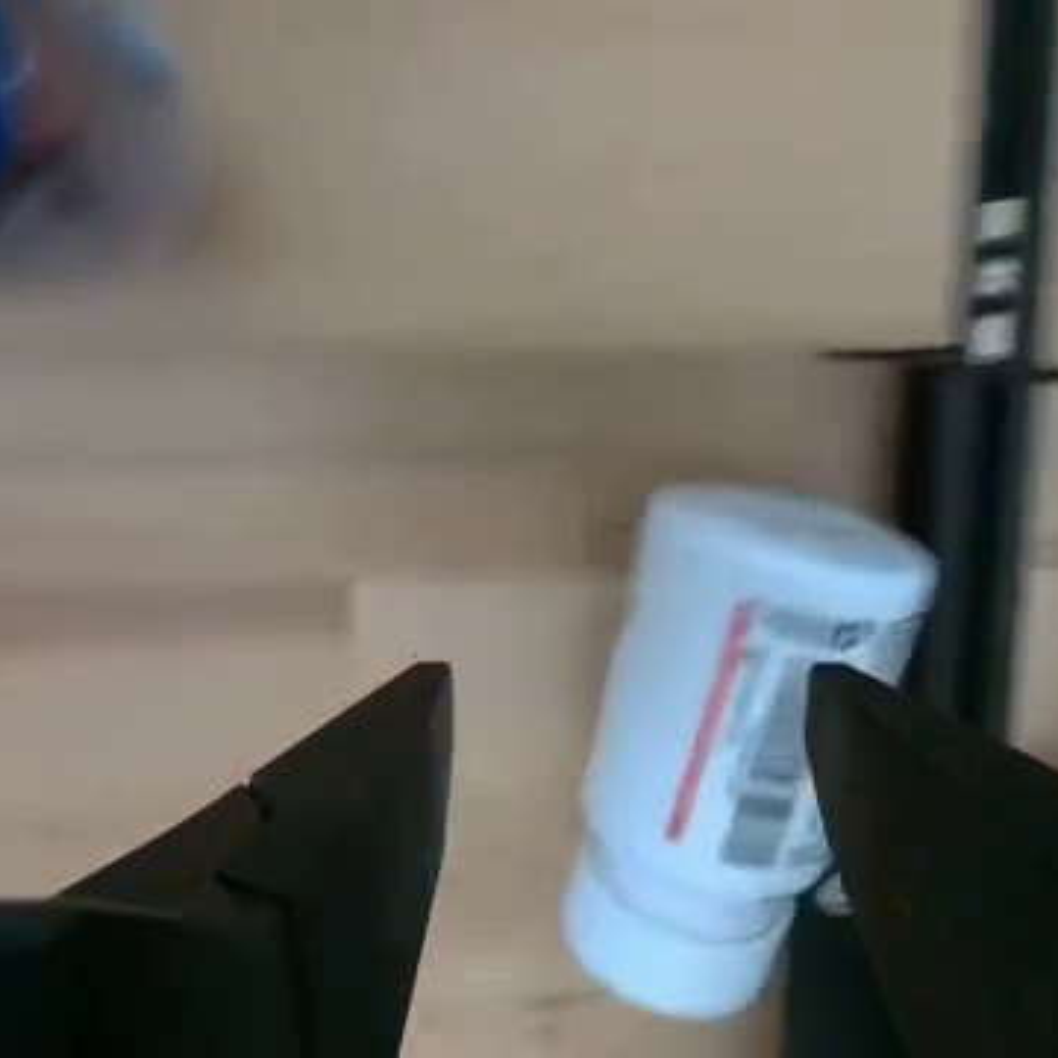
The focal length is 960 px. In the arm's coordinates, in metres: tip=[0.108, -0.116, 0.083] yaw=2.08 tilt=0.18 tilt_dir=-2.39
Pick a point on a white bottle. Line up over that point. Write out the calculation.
White bottle: pixel (783, 586)
Going straight down, the gripper lands at: (625, 574)
Gap right in the image ≈ 0.024 m
Gap up in the image ≈ 0.002 m
Image right, in the arm's axes = (cos(yaw), sin(yaw)) = (cos(2.08), sin(2.08)) = (-0.487, 0.873)
Image up, in the arm's axes = (-sin(yaw), cos(yaw)) = (-0.873, -0.487)
Move = gap right · image right + gap up · image up = 0.024 · (-0.487, 0.873) + 0.002 · (-0.873, -0.487) = (-0.013, 0.020) m
New position = tip + move = (0.108, -0.116) + (-0.013, 0.020) = (0.095, -0.096) m
Length of the move = √((-0.013)² + 0.020²) = 0.024 m
Lined up already (within 0.02 m)? 0.024 ≥ 0.02, so no
